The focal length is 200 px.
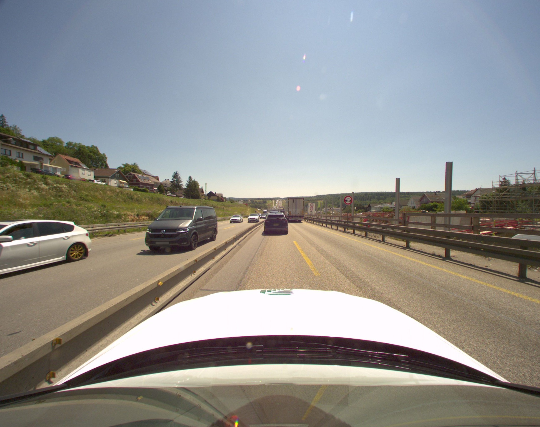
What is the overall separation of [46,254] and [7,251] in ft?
2.97

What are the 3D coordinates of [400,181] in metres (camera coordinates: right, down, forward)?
(10.56, -2.54, 16.82)

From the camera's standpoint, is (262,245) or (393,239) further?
(393,239)

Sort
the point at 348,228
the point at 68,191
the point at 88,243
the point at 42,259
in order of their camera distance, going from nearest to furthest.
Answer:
the point at 42,259, the point at 88,243, the point at 348,228, the point at 68,191

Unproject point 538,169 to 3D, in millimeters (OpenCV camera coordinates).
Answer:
(39109, -6259, 29904)

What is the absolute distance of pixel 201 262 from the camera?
512cm

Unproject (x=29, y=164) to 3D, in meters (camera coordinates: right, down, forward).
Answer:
(-60.79, -11.72, 50.22)

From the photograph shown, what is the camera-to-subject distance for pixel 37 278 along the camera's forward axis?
4.87 meters

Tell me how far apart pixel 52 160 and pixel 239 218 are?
220 feet

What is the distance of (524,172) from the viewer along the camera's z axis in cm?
3260

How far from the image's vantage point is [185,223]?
9046mm

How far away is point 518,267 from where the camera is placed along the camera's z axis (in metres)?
5.35

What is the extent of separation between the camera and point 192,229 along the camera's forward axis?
9083 millimetres

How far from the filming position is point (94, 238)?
7.48m

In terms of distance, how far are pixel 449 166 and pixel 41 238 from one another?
18219 millimetres

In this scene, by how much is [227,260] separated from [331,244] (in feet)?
16.9

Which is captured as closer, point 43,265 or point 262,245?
point 43,265

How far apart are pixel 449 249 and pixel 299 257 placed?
4943mm

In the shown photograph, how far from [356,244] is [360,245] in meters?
0.57

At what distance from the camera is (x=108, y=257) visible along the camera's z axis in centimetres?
739

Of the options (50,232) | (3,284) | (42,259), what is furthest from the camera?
(50,232)

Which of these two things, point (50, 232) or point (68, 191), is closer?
point (50, 232)

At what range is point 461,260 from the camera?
6186 millimetres
